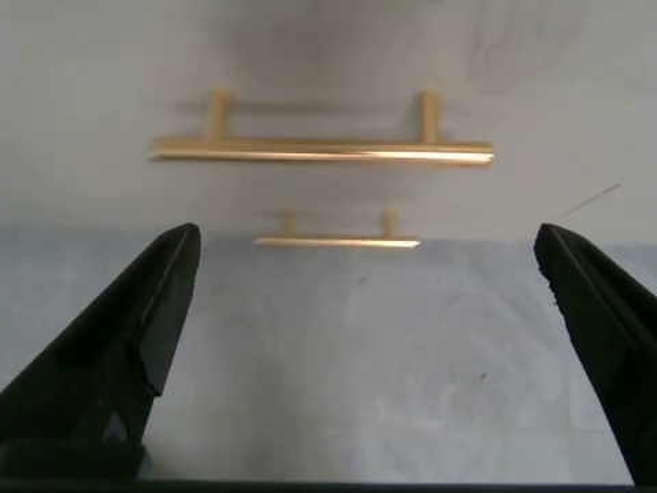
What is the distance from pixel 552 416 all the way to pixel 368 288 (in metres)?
0.30

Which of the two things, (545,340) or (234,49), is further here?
(545,340)

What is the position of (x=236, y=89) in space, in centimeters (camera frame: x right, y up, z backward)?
(-4.6, 7.9, -22.7)

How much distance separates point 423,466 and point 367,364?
0.500ft

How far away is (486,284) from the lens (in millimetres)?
613

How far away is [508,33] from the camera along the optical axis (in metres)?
0.18

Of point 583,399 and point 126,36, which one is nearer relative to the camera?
point 126,36

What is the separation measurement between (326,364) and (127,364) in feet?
1.77

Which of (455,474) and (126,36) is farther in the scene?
(455,474)

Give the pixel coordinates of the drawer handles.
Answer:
[320,151]

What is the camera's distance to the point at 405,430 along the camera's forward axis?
600 mm

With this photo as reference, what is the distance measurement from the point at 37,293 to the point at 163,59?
0.54 m

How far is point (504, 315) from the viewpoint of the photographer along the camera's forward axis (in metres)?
0.61

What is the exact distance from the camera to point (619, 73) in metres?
0.20

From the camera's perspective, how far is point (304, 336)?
0.61m

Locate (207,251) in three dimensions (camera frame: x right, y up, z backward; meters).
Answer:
(-0.168, -0.007, -0.631)

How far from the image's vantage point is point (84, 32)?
19.1cm

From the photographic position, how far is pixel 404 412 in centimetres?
60.2
